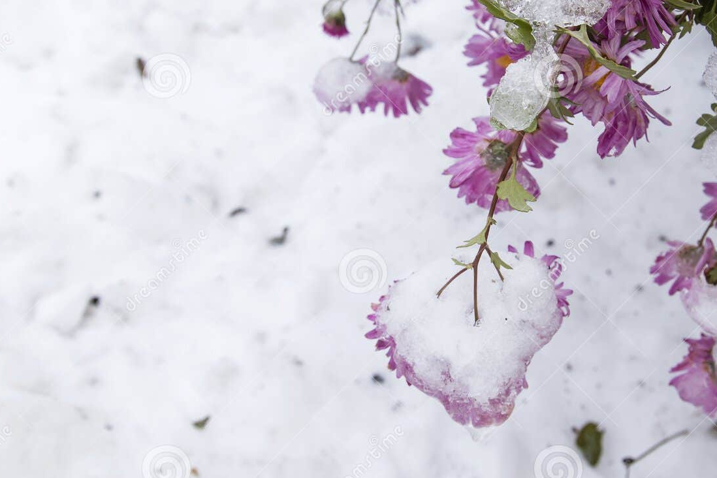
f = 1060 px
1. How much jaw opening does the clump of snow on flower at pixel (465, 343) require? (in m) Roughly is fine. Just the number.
0.09
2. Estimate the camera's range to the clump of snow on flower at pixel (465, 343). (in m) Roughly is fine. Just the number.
0.53
